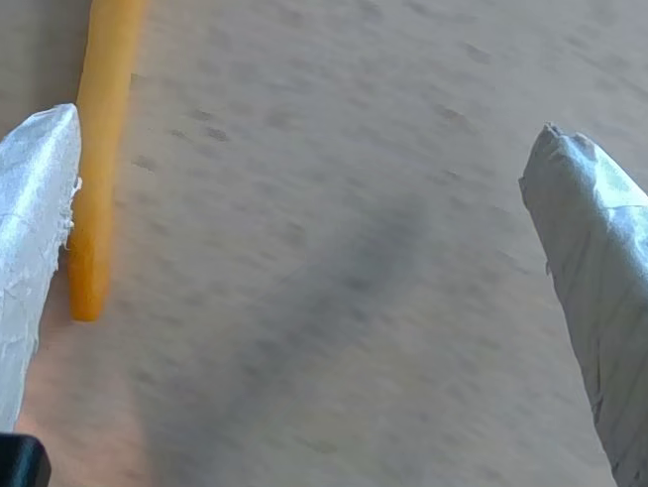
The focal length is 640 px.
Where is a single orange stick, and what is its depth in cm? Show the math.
Location: (112, 67)
Opposite edges: (80, 79), (129, 87)
Span in pixels = sqrt((129 - 80)^2 + (87 - 79)^2) = 50 px
Real span ≈ 1.0 cm
Depth = focal length * real span / span in pixels = 640 * 1.0 / 50 = 12.8 cm
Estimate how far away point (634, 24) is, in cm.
13.2
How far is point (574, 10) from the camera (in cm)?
13.2
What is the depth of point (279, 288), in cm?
14.9
